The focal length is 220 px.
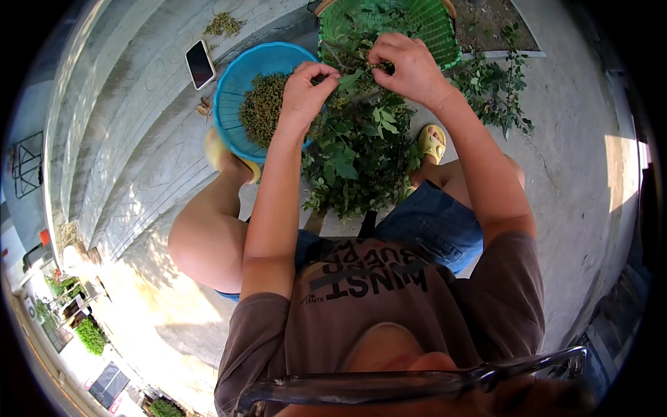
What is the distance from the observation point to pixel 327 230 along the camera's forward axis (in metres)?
0.907

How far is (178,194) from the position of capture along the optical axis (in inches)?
30.27

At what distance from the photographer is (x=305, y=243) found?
0.490 metres

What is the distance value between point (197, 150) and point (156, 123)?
0.214 metres

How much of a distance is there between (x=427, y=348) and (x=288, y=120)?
32.1 centimetres

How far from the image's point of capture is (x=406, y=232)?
436 millimetres

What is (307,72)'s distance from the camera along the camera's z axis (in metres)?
0.251

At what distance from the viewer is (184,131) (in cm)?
67.4

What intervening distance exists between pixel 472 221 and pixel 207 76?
0.724 meters

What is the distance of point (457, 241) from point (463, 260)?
58 mm

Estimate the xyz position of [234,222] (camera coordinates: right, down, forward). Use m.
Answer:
(-0.177, 0.010, 0.377)

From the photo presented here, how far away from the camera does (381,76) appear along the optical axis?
0.250 meters

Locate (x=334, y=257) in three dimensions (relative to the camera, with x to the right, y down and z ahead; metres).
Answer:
(0.010, 0.071, 0.381)

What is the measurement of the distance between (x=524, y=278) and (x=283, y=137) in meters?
0.353

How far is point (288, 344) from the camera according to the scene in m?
0.204

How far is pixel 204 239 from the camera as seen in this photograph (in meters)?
0.288

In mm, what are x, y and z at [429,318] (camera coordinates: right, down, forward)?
(117, 117, 210)
